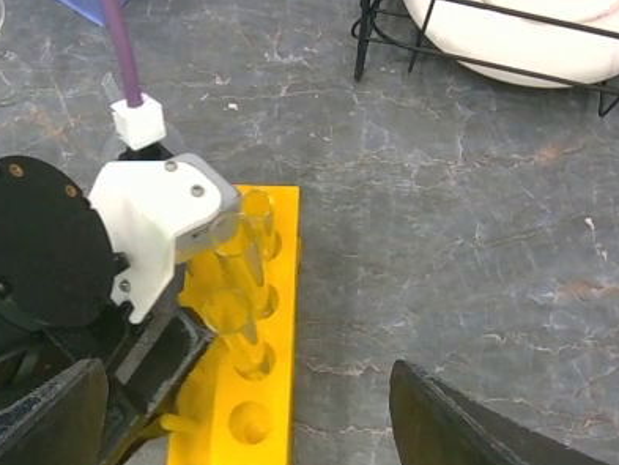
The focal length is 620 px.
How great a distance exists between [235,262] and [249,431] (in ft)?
0.314

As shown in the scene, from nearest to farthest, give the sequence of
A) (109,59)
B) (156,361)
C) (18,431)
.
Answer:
(18,431) → (156,361) → (109,59)

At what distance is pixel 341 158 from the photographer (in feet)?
1.499

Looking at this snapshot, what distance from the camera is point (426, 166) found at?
0.456 meters

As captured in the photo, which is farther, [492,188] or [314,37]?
[314,37]

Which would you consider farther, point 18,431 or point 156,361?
point 156,361

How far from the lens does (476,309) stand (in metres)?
0.419

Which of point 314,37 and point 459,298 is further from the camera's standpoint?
point 314,37

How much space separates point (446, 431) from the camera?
4.19 inches

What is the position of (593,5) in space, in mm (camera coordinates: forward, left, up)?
(448, -191, 152)

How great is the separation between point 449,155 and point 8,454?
0.411 metres

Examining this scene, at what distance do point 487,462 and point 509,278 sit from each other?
0.356 meters

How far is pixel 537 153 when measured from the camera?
0.462 m

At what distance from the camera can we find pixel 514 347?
1.345ft

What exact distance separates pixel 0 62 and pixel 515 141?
40.0 centimetres

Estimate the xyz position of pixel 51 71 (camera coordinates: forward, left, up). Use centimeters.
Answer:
(47.8, 20.3, 12.6)

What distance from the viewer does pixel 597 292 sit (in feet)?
1.397

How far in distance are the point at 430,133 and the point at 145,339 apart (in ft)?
0.899

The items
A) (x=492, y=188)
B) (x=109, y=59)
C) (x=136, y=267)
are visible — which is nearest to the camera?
(x=136, y=267)

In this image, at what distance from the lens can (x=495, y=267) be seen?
43.0 cm

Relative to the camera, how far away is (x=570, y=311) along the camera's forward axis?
42.0cm

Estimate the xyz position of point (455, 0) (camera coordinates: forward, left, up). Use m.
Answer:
(0.372, -0.083, 0.131)

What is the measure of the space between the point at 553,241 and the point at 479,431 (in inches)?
14.48
